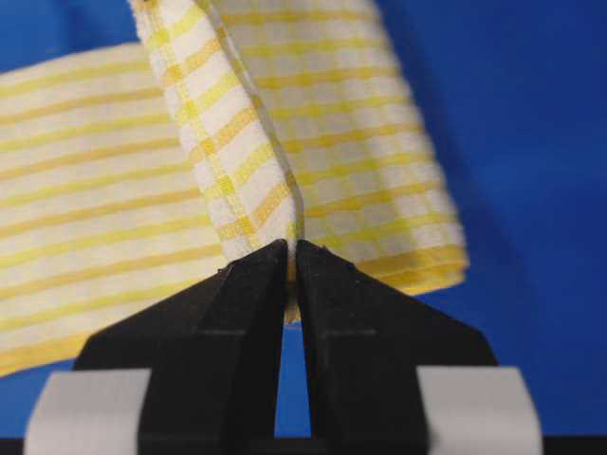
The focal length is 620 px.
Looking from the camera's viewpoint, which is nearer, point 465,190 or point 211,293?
point 211,293

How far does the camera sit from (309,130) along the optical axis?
27.7 centimetres

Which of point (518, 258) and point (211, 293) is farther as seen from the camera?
point (518, 258)

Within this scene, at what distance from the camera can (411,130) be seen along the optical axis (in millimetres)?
273

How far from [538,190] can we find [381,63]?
0.089 metres

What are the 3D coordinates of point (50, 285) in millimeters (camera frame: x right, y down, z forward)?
(-109, 22, 271)

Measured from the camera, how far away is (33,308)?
0.270 m

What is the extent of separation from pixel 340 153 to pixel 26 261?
14.8cm

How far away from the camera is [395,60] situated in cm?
28.2

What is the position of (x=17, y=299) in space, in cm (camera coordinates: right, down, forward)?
(-12.4, 2.8, 27.2)

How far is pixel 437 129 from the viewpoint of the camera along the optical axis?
273 millimetres

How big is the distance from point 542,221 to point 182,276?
0.154 meters

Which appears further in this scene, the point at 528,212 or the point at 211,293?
the point at 528,212

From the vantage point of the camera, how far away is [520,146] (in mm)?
266

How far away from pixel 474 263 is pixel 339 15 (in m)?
0.130

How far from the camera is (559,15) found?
0.905ft

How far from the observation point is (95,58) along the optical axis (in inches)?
11.54

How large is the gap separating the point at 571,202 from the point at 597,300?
0.138 ft

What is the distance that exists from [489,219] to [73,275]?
7.15 inches

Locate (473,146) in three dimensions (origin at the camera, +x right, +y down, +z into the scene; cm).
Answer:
(7.6, -3.9, 26.9)

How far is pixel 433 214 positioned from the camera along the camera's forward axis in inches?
10.35
